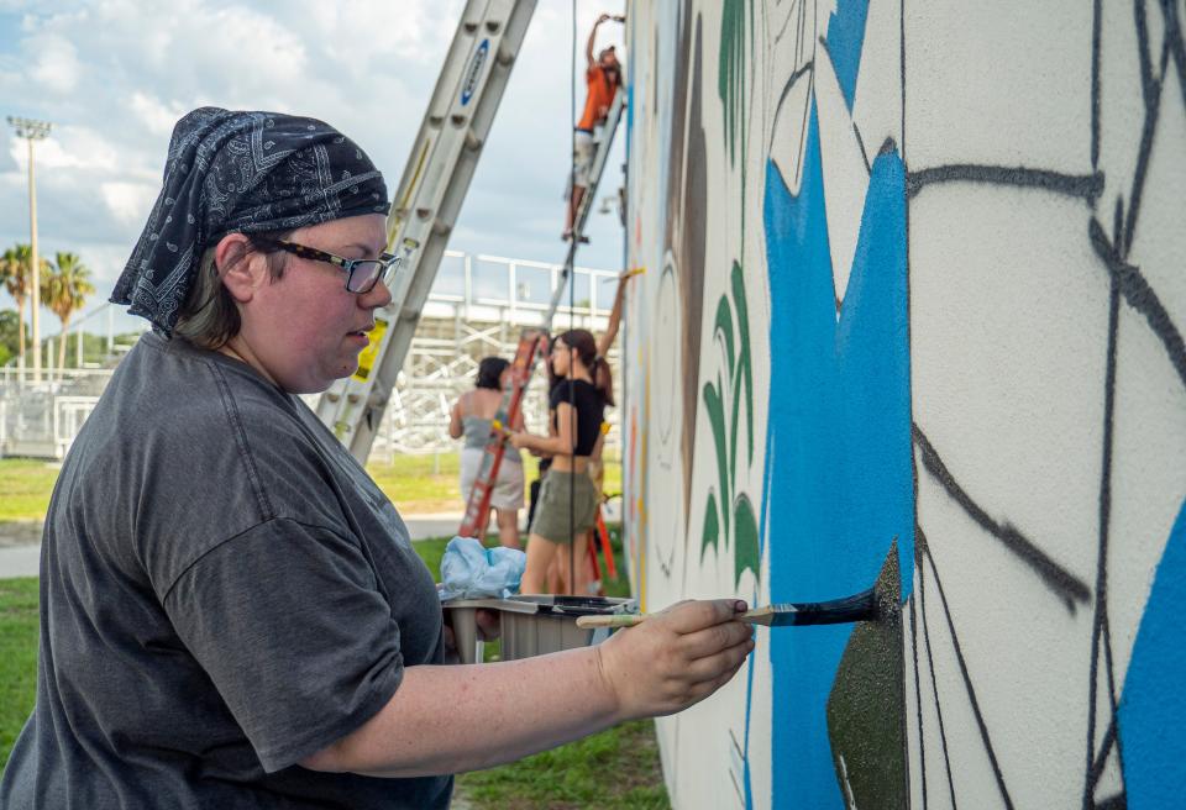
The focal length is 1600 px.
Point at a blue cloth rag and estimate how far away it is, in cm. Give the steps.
Position in the image: (479, 571)
Edge pixels: (441, 571), (525, 567)
Size in the image = √((525 − 441)² + (571 − 567)²) = 84 px
Physical size ≈ 9.1 cm
Depth = focal length × physical size ÷ size in the image = 1600 × 9.1 ÷ 84 = 173.3 cm
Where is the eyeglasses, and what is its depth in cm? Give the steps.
Position in the image: (352, 267)
Edge pixels: (266, 243), (391, 277)
Size in the image = √((391 − 266)² + (277 − 243)²) = 130 px
Physical size ≈ 11.7 cm
Depth = focal length × physical size ÷ size in the image = 1600 × 11.7 ÷ 130 = 144.0 cm
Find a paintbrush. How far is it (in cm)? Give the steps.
Position in the image: (777, 613)
Edge pixels: (577, 622), (878, 608)
Size in the image = √((878 − 577)² + (622 − 608)²) = 301 px
Physical size ≈ 25.2 cm
Depth = focal length × physical size ÷ size in the image = 1600 × 25.2 ÷ 301 = 134.0 cm
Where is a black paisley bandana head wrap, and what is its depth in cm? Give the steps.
Position in the image: (240, 196)
Edge pixels: (111, 295), (344, 135)
Size in the image = √((344 − 111)² + (295 − 135)²) = 283 px
Physical size ≈ 24.9 cm
Depth = focal length × physical size ÷ size in the image = 1600 × 24.9 ÷ 283 = 140.8 cm
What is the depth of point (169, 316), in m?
1.42
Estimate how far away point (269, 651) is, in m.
1.28
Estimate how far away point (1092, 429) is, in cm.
98.6
